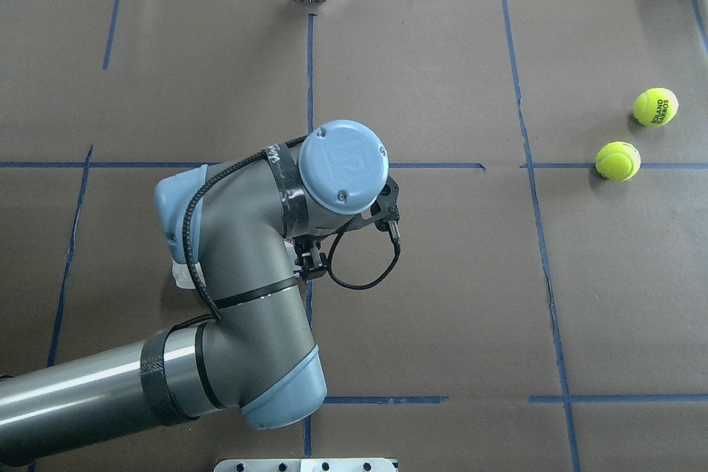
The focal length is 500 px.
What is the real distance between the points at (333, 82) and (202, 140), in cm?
27.7
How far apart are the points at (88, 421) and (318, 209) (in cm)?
25.7
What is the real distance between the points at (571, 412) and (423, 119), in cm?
54.9
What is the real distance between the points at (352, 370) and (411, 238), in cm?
24.3
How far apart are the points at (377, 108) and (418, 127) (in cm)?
8.5
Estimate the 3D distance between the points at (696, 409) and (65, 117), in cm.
117.2
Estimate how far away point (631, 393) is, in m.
0.764
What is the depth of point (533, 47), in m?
0.991
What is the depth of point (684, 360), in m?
0.787
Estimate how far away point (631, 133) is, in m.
0.927
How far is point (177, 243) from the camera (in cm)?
39.4
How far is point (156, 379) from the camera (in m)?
0.399
